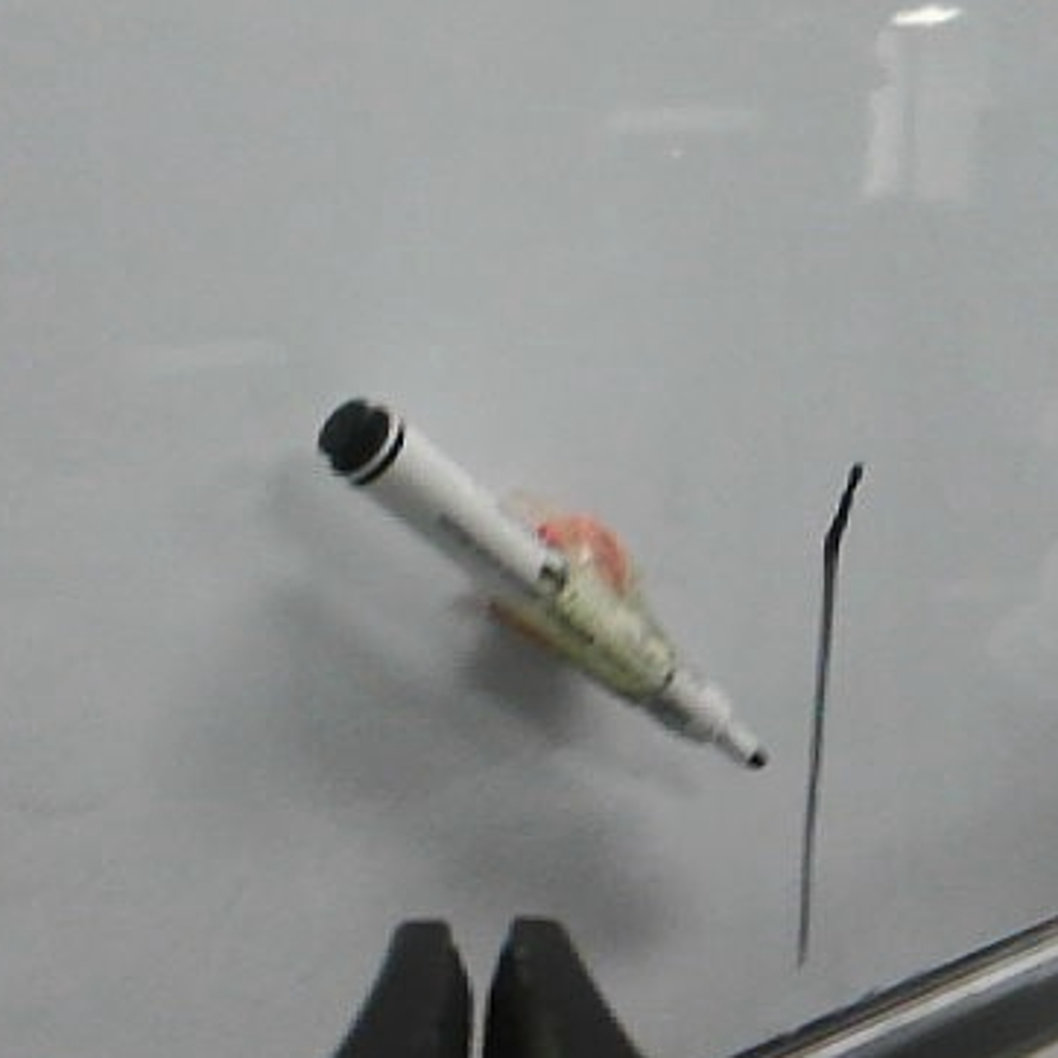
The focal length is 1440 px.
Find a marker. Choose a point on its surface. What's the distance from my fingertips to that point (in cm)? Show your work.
Where the fingertips would meet: pixel (473, 1023), depth ≈ 11.6 cm
Marker: pixel (550, 591), depth ≈ 27.5 cm
Ahead = object depth - fingertip depth = 27.5 - 11.6 = 15.9 cm
Right of the fingertips ≈ 1.4 cm
Down from the fingertips ≈ -3.7 cm
Distance = √(ahead² + right² + down²) = √(15.9² + 1.4² + (-3.7)²) = 16.4 cm
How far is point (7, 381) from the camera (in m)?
0.237
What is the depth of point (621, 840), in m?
0.334
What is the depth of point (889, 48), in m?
0.329
